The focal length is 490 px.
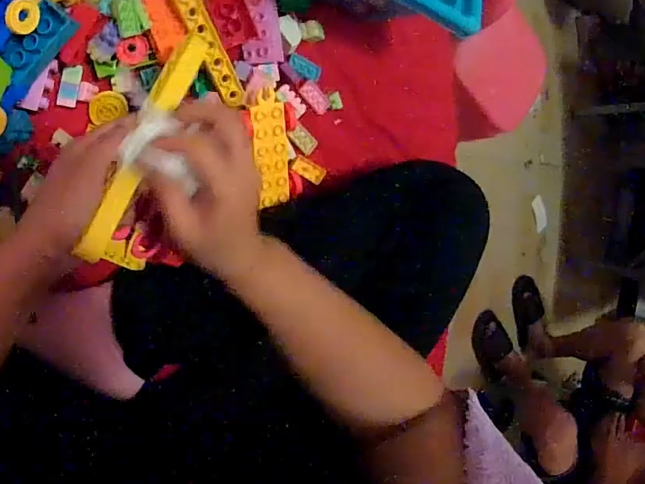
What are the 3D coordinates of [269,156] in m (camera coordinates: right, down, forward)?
(-0.046, -0.075, 0.421)

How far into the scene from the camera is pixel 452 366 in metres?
1.556

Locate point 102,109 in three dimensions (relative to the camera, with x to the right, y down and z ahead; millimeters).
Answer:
(-176, -111, 358)

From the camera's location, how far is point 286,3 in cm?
42.3

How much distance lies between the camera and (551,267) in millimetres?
1709

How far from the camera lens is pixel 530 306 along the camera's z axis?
1.662 metres

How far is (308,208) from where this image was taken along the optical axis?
467 millimetres

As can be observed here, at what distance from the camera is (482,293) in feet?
5.257

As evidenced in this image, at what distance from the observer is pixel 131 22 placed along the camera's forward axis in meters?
0.330

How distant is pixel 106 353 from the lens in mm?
371

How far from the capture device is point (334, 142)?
48.4 centimetres
